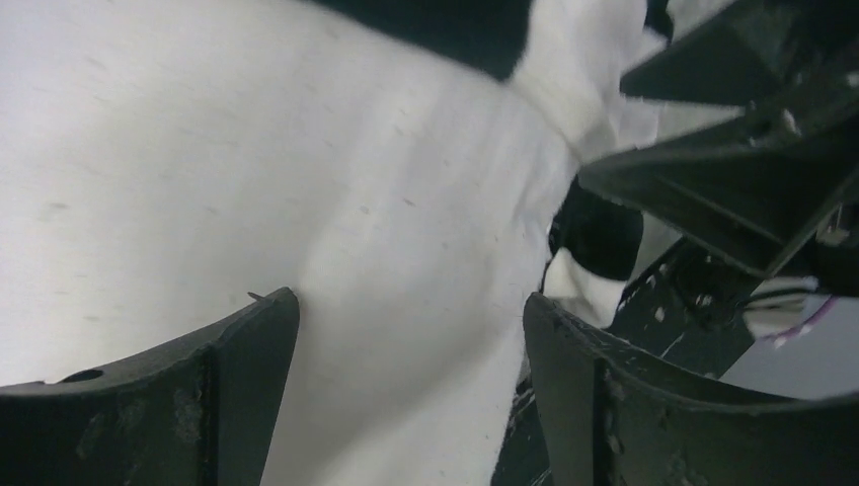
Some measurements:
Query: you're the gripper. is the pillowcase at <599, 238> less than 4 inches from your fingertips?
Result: no
